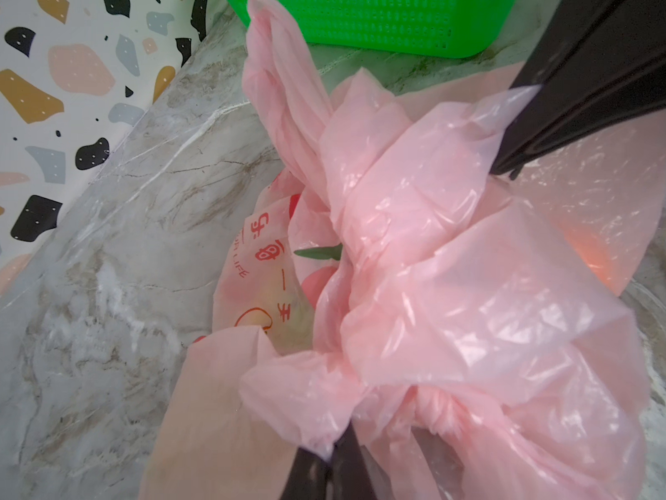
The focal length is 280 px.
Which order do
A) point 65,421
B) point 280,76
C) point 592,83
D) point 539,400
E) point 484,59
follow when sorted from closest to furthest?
point 592,83 → point 539,400 → point 280,76 → point 65,421 → point 484,59

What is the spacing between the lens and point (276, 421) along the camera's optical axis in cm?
7.6

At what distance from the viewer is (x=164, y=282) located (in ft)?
0.863

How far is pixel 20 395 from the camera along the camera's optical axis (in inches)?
9.88

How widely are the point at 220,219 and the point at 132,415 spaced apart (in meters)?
0.170

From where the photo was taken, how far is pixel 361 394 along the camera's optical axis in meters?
0.081

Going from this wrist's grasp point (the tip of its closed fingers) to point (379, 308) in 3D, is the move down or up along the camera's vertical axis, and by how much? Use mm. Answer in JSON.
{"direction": "up", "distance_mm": 39}

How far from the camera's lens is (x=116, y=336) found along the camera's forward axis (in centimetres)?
25.2

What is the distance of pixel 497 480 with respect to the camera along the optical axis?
0.085 m

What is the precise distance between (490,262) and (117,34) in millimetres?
491

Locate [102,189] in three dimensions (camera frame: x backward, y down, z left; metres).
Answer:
(-0.337, -0.068, 0.276)

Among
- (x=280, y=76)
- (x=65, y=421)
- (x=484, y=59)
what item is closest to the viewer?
(x=280, y=76)

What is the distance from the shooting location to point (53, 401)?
241mm

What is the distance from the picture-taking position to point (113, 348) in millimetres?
248

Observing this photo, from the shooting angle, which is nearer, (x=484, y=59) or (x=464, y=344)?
(x=464, y=344)

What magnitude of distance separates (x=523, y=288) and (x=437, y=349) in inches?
1.14

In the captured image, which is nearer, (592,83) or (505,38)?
(592,83)

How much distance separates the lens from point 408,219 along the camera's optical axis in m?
0.085

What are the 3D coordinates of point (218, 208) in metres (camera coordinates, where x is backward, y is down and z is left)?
(-0.283, -0.038, 0.115)

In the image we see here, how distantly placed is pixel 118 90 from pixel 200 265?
11.35 inches

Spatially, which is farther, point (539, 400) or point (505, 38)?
point (505, 38)

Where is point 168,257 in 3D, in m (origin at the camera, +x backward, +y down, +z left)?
(-0.274, 0.007, 0.161)

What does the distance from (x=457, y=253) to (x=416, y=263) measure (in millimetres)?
12

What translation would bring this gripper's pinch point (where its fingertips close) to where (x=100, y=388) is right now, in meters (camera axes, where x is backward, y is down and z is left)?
(-0.142, 0.057, 0.200)

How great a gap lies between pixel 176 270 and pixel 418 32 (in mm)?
305

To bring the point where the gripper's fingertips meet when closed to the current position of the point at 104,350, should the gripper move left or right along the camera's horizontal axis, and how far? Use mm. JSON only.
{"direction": "left", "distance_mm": 207}

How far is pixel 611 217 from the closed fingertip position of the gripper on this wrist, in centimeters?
14.0
